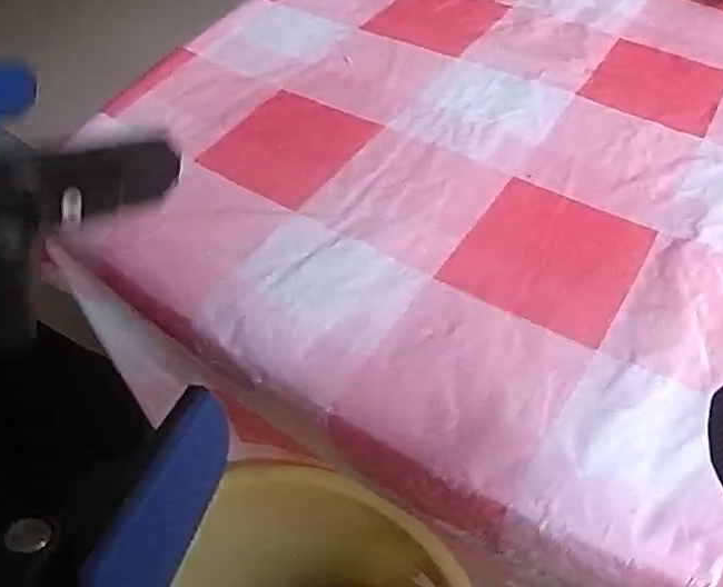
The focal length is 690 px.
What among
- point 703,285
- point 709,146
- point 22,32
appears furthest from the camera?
point 22,32

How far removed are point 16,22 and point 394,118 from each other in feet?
5.002

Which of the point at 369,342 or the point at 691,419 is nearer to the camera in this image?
the point at 691,419

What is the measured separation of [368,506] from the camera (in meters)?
0.348

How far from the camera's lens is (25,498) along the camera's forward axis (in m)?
0.360

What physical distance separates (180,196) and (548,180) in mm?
137

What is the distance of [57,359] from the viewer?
0.401m

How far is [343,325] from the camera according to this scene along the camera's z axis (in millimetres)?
207

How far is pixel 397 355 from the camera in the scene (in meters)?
0.199

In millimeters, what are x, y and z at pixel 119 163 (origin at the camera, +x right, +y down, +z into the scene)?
(-54, -27, 143)

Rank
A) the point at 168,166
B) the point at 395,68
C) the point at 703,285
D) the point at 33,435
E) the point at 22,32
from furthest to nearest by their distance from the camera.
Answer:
the point at 22,32 → the point at 33,435 → the point at 395,68 → the point at 703,285 → the point at 168,166

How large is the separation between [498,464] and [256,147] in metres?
0.158

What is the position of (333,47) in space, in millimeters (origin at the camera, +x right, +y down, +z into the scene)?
(-15, -113, 303)

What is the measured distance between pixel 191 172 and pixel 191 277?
54 mm

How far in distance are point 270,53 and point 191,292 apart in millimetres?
140

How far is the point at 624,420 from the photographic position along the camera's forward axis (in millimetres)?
173

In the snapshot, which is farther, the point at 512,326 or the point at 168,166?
the point at 512,326

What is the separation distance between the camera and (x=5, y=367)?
358 millimetres

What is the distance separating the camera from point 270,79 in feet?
0.961

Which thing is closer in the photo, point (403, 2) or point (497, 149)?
point (497, 149)

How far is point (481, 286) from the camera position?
210 millimetres

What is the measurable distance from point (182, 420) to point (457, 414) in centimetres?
9.8

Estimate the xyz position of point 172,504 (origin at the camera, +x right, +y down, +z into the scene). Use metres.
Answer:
(-0.028, 0.031, 0.094)
